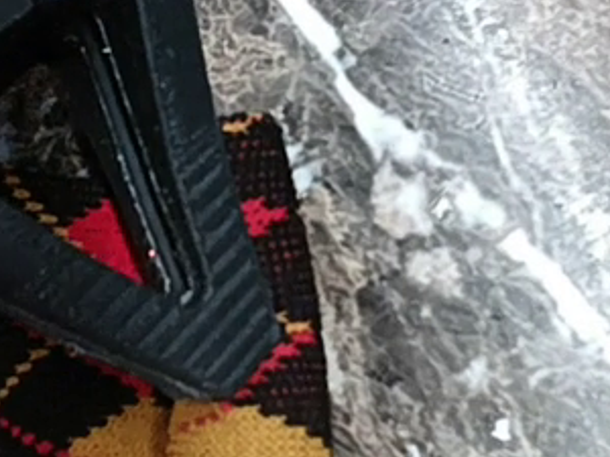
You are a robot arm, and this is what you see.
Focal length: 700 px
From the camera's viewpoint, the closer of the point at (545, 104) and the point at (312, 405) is the point at (312, 405).
